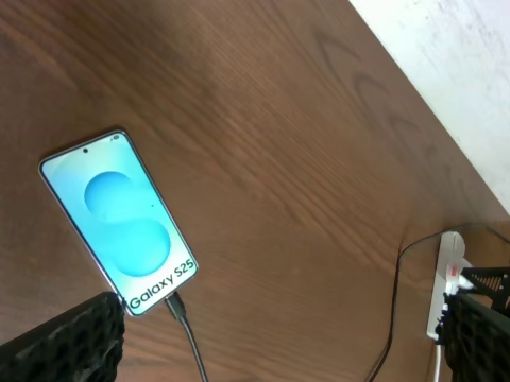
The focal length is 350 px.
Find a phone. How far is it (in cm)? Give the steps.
Pixel: (95, 175)
Opposite edges: (78, 145), (171, 292)
Apparent size = √((171 - 78)² + (292 - 145)²) = 174 px
Actual size ≈ 14.2 cm
Distance = focal length × actual size / apparent size = 350 × 14.2 / 174 = 28.6 cm
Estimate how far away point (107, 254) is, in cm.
26.9
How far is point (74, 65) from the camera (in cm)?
27.0
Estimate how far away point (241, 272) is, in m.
0.366
